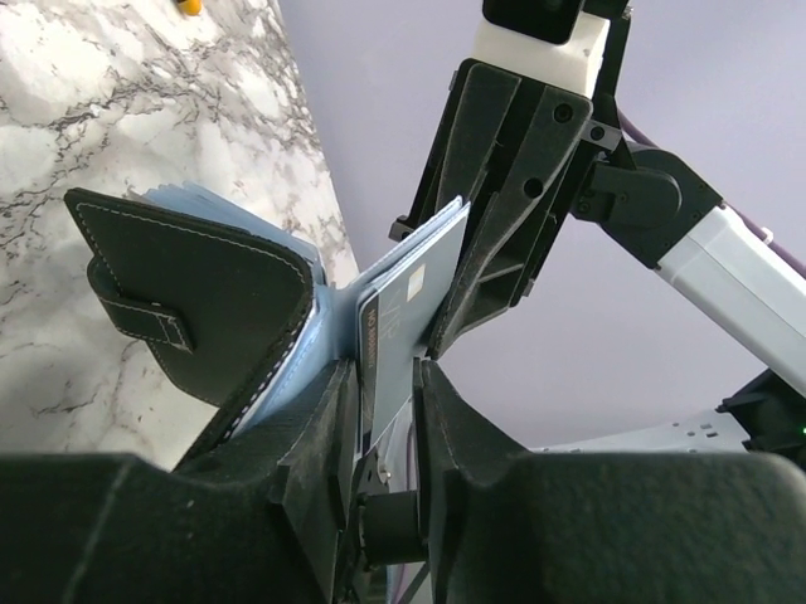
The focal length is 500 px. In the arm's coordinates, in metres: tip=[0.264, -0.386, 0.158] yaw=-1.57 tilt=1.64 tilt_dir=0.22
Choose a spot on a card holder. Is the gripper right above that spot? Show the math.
Card holder: pixel (217, 296)
Spot straight below the gripper: (379, 371)
Offset right in the picture: about -0.032 m
Offset up in the picture: about 0.013 m
Picture right, in the arm's axes = (cos(yaw), sin(yaw)) = (cos(-1.57), sin(-1.57)) = (0.001, -1.000)
Picture up, in the arm's axes = (-sin(yaw), cos(yaw)) = (1.000, 0.001)
Move = offset right * picture right + offset up * picture up = -0.032 * (0.001, -1.000) + 0.013 * (1.000, 0.001) = (0.013, 0.032) m
Goal = tip + move = (0.264, -0.386) + (0.013, 0.032) = (0.277, -0.354) m
Distance to move = sqrt(0.013^2 + 0.032^2) = 0.035 m
Lined up (within 0.02 m)? 0.035 >= 0.02, so no
